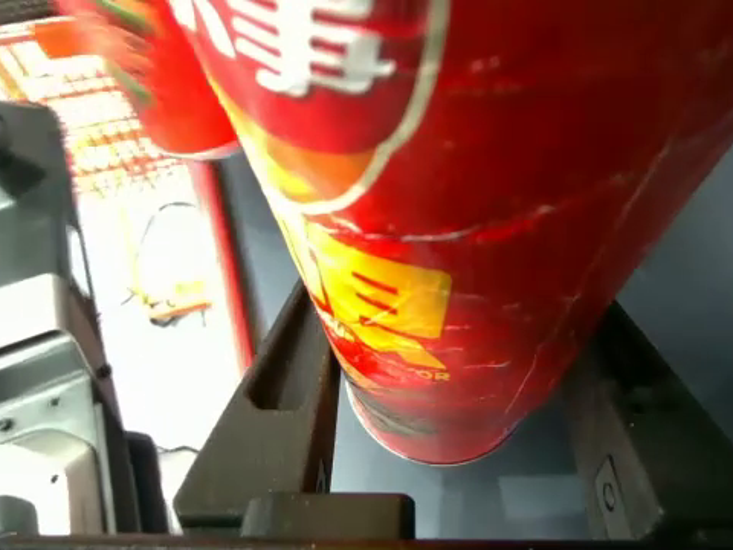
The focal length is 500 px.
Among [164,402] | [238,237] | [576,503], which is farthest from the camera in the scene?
[164,402]

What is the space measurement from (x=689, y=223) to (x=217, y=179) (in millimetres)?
265

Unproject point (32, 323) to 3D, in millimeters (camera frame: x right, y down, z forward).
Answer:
(-226, 33, 361)

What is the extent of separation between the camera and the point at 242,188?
0.960 feet

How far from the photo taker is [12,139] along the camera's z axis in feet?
1.507

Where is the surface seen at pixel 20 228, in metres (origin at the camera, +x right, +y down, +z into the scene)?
(-0.269, -0.036, 0.415)

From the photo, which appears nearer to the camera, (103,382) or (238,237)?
(238,237)

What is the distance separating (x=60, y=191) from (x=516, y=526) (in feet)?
1.425

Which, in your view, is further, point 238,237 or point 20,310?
point 20,310

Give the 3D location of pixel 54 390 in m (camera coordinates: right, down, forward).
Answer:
(-0.219, 0.082, 0.372)

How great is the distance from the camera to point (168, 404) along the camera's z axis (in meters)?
1.131

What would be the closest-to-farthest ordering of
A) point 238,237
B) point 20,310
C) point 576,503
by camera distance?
point 576,503 → point 238,237 → point 20,310

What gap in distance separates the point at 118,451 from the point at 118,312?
1.010 meters

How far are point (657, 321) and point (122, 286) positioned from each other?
4.243 feet

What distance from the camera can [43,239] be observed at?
0.410 metres

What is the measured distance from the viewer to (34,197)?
43.2 centimetres

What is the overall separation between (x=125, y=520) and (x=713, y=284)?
376 mm

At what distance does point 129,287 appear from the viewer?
1286mm

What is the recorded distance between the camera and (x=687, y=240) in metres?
0.251

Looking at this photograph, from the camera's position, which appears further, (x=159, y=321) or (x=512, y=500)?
(x=159, y=321)

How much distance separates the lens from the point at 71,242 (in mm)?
420

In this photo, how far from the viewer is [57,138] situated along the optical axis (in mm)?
472
